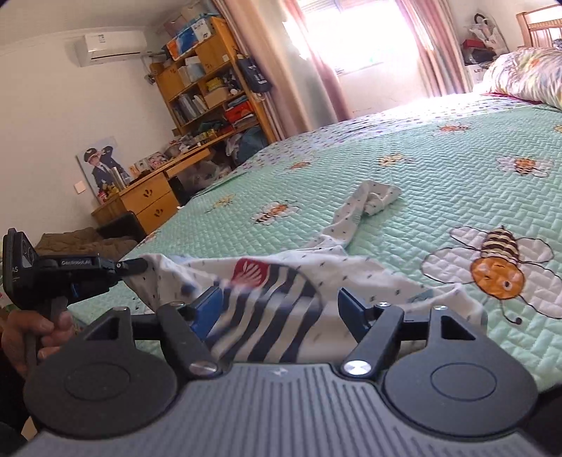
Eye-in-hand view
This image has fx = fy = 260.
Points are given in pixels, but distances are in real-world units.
(1) how far away is the point at <484, 133> from the point at <456, 167>
Solution: A straight line from the point at <456, 167> to the point at <484, 133> would be 279 mm long.
(2) From where this photo was taken, how far away is the point at <137, 327>?
Solution: Looking through the camera, the point at <137, 327> is about 80 mm away.
(3) Give me the depth of the point at <456, 167>.
Solution: The distance from the camera to the point at <456, 167> is 444 mm.
(4) How far are the point at <66, 237> and the point at <117, 245> from each other?
Solution: The actual distance between the point at <66, 237> and the point at <117, 245> is close to 481 mm.
(5) Which of the point at <360, 186> or the point at <66, 237> is the shorter distance from the camera?
Solution: Comparing the point at <360, 186> and the point at <66, 237>, the smaller distance from the camera belongs to the point at <360, 186>.
(6) What's the 3D distance the point at <348, 53> to the point at <137, 327>?
Solution: The Euclidean distance from the point at <348, 53> to the point at <137, 327> measures 3144 mm.
